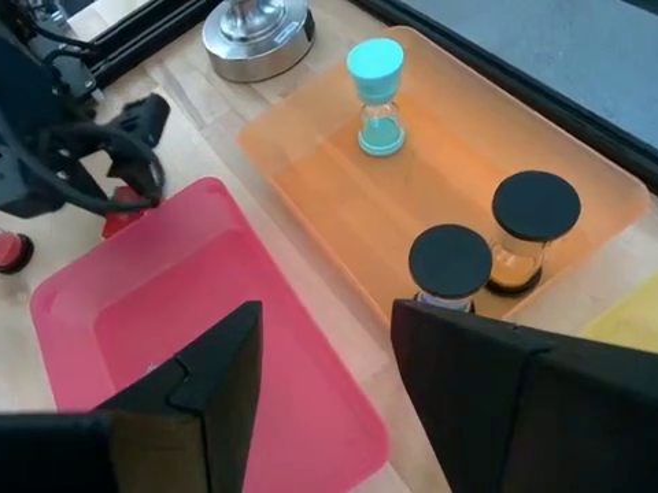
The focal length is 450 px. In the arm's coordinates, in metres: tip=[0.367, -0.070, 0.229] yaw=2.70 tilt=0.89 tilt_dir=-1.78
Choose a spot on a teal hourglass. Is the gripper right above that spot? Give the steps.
Teal hourglass: at (376, 95)
Spot straight below the gripper: (397, 430)
Gap right in the picture ≈ 0.013 m (measured in the arm's xy plane; from this camera angle, the point appears left of the landing spot)
Gap up in the picture ≈ 0.239 m
Picture right, in the arm's axes = (cos(yaw), sin(yaw)) = (cos(2.70), sin(2.70)) = (-0.904, 0.427)
Picture up, in the arm's axes = (-sin(yaw), cos(yaw)) = (-0.427, -0.904)
Move = gap right × picture right + gap up × picture up = 0.013 × (-0.904, 0.427) + 0.239 × (-0.427, -0.904) = (-0.114, -0.211) m
Target = tip + move = (0.367, -0.070) + (-0.114, -0.211) = (0.253, -0.281) m
Distance to move = √((-0.114)² + (-0.211)²) = 0.240 m
Lined up (within 0.02 m)? 0.240 ≥ 0.02, so no
